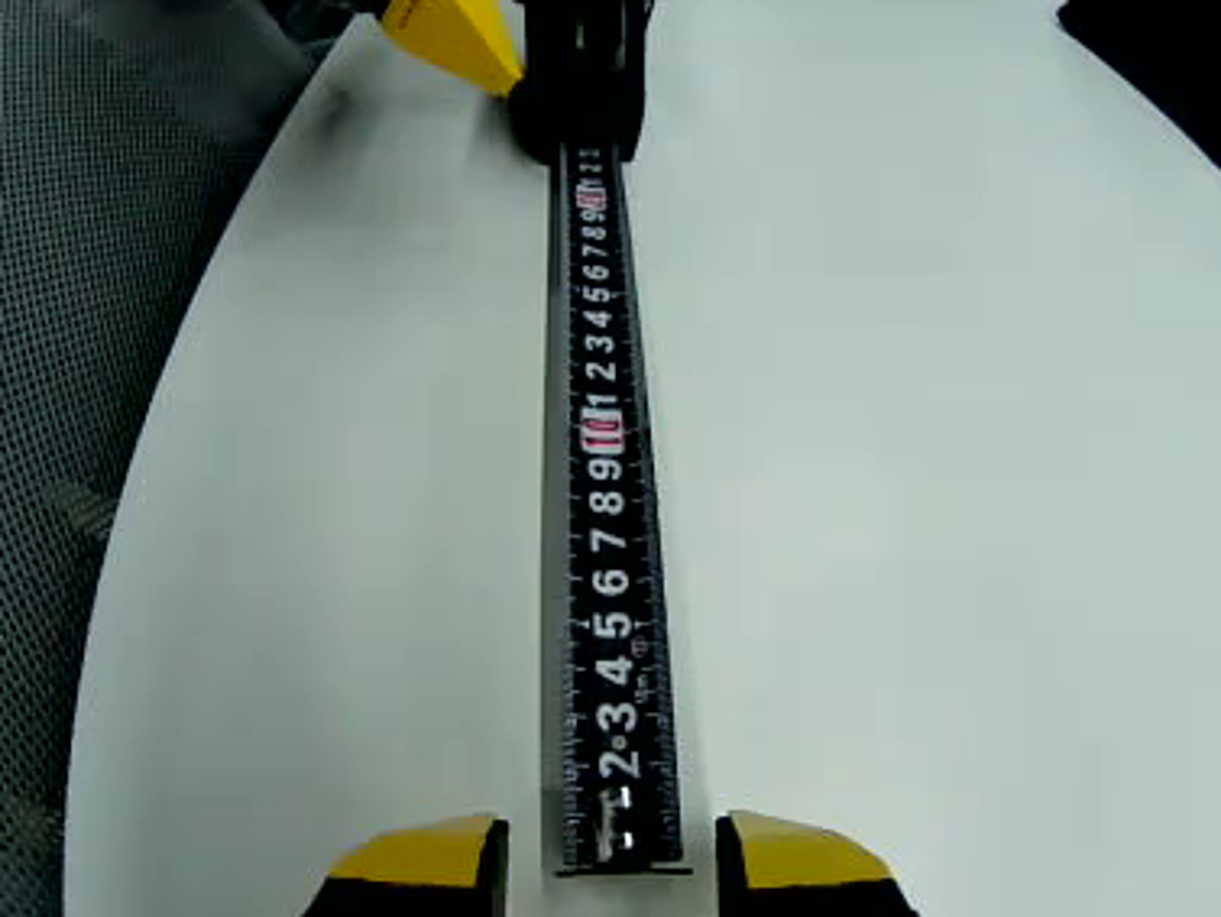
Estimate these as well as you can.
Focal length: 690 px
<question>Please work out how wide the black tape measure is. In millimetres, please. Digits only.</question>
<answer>23</answer>
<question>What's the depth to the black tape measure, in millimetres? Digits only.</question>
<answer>130</answer>
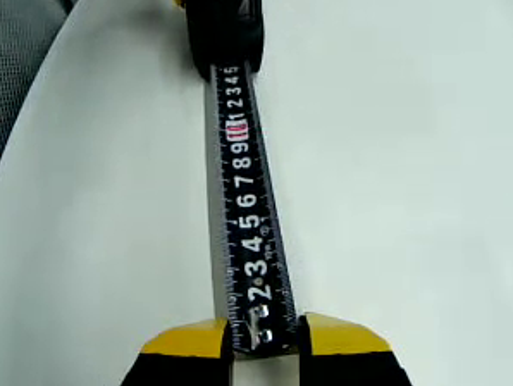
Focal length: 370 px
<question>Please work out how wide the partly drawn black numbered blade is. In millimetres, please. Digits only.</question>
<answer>21</answer>
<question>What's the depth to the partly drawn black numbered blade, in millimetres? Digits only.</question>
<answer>126</answer>
